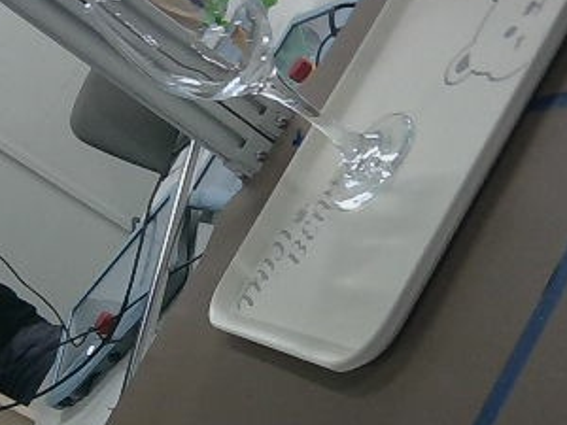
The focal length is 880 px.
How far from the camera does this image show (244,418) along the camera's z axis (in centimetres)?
50.0

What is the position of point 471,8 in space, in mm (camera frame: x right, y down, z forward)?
(117, -128, 570)

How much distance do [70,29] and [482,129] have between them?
325 mm

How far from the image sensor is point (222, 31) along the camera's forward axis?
494mm

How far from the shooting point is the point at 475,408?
35.3 centimetres

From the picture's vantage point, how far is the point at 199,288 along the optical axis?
682 millimetres

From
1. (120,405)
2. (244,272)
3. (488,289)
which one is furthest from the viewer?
(120,405)

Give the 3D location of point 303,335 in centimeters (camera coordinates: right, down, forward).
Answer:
(1.1, 7.0, 49.7)

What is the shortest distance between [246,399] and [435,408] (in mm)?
165

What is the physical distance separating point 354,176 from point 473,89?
0.303ft

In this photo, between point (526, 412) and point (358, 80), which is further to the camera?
point (358, 80)

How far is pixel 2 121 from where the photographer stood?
2.479 metres

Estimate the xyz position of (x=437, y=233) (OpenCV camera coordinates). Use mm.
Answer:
(73, 10, 426)

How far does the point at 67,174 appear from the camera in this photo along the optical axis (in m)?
2.551

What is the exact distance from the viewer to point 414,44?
61.1 centimetres

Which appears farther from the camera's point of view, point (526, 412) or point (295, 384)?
point (295, 384)

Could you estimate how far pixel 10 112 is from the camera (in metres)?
2.488

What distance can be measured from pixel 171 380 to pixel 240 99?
0.757ft

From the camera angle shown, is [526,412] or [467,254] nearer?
[526,412]

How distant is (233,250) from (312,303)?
0.550 feet

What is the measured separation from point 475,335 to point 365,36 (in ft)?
1.240

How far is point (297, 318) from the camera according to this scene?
0.514 metres

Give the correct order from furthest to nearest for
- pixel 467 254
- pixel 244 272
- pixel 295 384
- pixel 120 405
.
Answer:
pixel 120 405 > pixel 244 272 > pixel 295 384 > pixel 467 254
